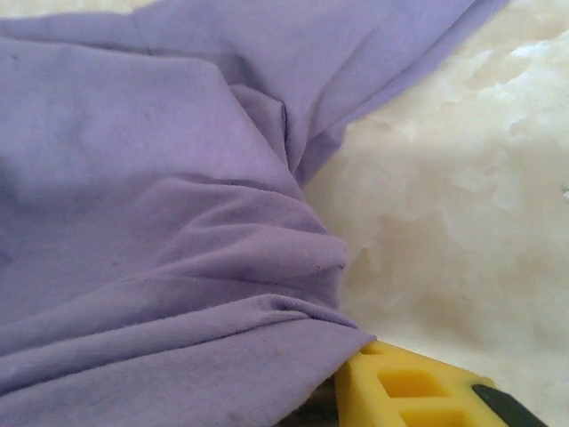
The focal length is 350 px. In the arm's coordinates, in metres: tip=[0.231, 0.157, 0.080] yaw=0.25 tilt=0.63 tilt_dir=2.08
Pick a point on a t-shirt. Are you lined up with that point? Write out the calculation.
T-shirt: at (161, 223)
Going straight down, the gripper lands at: (287, 349)
Error right in the image: about -0.050 m
Error up in the image: about 0.038 m
Image right, in the arm's axes = (cos(yaw), sin(yaw)) = (cos(0.25), sin(0.25)) = (0.969, 0.247)
Image up, in the arm's axes = (-sin(yaw), cos(yaw)) = (-0.247, 0.969)
Move = error right * image right + error up * image up = -0.050 * (0.969, 0.247) + 0.038 * (-0.247, 0.969) = (-0.058, 0.024) m
Target = tip + move = (0.231, 0.157) + (-0.058, 0.024) = (0.173, 0.181) m
Length of the move = sqrt((-0.058)^2 + 0.024^2) = 0.063 m
Lined up (within 0.02 m)? 0.063 >= 0.02, so no
